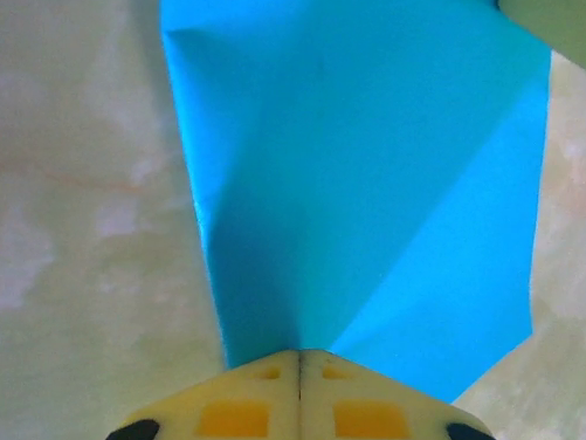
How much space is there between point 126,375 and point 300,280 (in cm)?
3.4

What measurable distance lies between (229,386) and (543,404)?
0.15m

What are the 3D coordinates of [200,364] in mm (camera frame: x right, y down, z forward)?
(-16, 26, 82)

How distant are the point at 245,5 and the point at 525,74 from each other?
0.08 meters

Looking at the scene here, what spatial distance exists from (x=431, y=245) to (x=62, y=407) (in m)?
0.08

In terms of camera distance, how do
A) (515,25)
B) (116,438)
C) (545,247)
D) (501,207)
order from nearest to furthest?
(116,438), (515,25), (501,207), (545,247)

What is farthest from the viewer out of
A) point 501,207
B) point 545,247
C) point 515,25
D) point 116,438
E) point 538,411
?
point 538,411

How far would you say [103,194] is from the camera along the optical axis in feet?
0.21

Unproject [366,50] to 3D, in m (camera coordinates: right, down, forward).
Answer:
(0.013, -0.030, 0.081)

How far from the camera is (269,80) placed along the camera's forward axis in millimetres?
72

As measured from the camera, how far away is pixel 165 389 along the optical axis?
0.262 feet

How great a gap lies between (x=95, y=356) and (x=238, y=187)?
0.112 ft

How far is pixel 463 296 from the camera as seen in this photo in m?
0.12

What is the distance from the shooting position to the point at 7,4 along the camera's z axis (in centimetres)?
5.1

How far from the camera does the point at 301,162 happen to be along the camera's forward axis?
81 mm

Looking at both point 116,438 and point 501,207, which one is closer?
point 116,438

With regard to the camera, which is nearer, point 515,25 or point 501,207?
point 515,25

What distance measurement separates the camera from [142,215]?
68 mm

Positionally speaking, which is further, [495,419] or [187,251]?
[495,419]

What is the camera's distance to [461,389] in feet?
0.45

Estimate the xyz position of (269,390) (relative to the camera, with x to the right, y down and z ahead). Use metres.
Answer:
(-0.004, 0.027, 0.075)

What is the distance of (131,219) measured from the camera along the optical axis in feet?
0.22

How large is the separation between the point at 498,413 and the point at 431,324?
0.07 m
